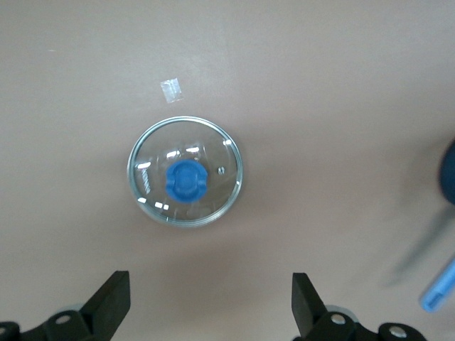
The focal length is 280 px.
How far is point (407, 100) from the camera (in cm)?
44.1
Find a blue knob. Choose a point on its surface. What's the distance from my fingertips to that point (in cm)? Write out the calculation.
Where the fingertips would meet: at (212, 277), depth ≈ 16.4 cm
Blue knob: at (187, 175), depth ≈ 37.9 cm
Forward = object depth - fingertip depth = 37.9 - 16.4 = 21.5 cm
Right of the fingertips ≈ -4.8 cm
Down from the fingertips ≈ -5.9 cm
Straight-line distance = sqrt(forward^2 + right^2 + down^2) = sqrt(21.5^2 + (-4.8)^2 + (-5.9)^2) = 22.8 cm
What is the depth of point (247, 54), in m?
0.392
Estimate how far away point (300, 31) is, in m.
0.394
